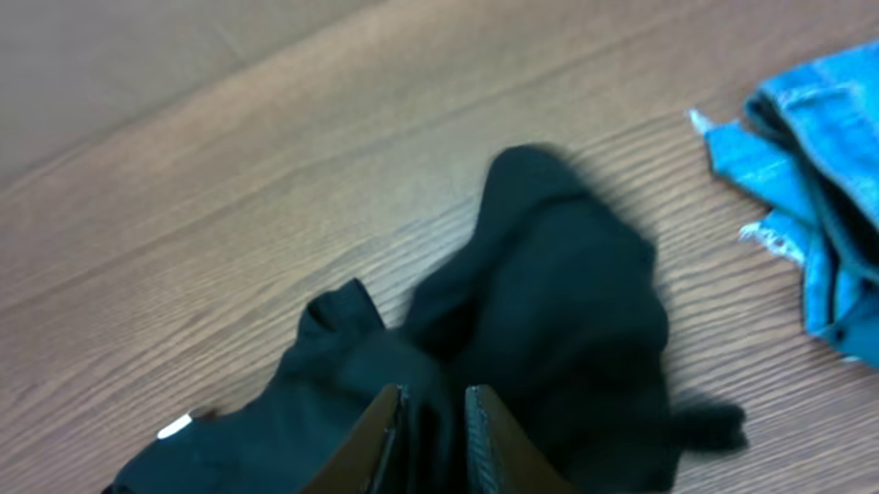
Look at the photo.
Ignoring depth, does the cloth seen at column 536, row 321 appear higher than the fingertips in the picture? yes
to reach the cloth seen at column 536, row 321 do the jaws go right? yes
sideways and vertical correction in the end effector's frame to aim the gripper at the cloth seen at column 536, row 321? 6.9 centimetres to the right, then 10.8 centimetres down
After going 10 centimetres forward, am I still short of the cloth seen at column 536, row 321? yes
